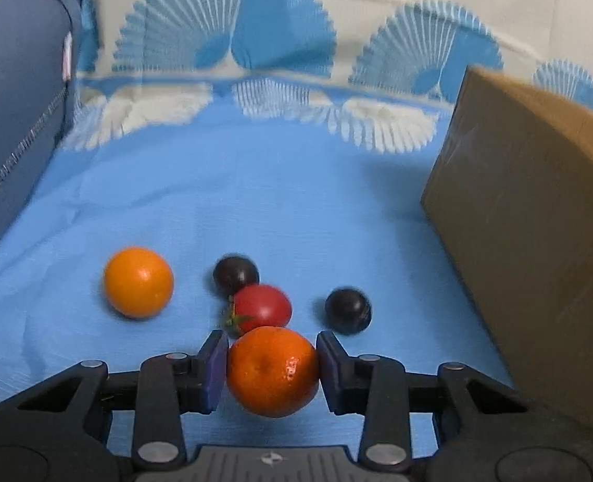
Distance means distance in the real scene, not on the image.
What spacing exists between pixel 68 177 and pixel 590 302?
376mm

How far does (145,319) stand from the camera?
0.201m

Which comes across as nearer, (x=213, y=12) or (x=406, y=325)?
(x=406, y=325)

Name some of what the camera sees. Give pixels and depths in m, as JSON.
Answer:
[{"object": "mandarin", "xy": [272, 371], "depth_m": 0.125}, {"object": "dark grape", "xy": [348, 309], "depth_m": 0.214}, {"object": "orange", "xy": [138, 283], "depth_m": 0.186}]

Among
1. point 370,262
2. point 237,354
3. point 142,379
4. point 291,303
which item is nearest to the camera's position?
point 142,379

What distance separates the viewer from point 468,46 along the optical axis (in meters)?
0.485

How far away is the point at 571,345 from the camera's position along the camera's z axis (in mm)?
167

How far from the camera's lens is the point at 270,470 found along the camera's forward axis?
0.056m

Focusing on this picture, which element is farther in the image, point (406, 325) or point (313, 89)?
point (313, 89)

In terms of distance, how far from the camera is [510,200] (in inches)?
8.85

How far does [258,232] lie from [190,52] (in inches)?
11.25

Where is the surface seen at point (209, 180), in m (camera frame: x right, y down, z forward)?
(-0.070, -0.049, 0.306)

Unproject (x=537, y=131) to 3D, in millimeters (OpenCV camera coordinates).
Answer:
(148, -67, 198)

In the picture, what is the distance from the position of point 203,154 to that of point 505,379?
0.977 ft

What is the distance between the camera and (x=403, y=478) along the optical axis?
53 mm

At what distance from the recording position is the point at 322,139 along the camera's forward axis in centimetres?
38.6

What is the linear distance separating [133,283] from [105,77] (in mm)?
343

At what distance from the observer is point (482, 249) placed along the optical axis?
0.252 m
